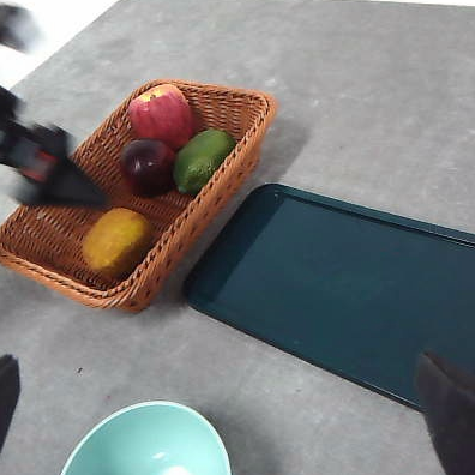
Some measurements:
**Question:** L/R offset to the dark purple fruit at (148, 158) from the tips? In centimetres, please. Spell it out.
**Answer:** seven centimetres to the left

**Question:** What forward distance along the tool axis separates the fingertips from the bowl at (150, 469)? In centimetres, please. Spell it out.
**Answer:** twenty-one centimetres

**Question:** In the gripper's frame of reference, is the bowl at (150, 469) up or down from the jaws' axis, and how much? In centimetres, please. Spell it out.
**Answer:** twenty-three centimetres down

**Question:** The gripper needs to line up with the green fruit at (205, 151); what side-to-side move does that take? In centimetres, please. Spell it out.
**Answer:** one centimetre to the left

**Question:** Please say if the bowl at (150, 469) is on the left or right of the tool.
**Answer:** left

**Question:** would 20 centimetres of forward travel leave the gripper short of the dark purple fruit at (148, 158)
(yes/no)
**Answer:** yes

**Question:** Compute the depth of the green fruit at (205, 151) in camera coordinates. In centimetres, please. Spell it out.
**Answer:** fifty-four centimetres

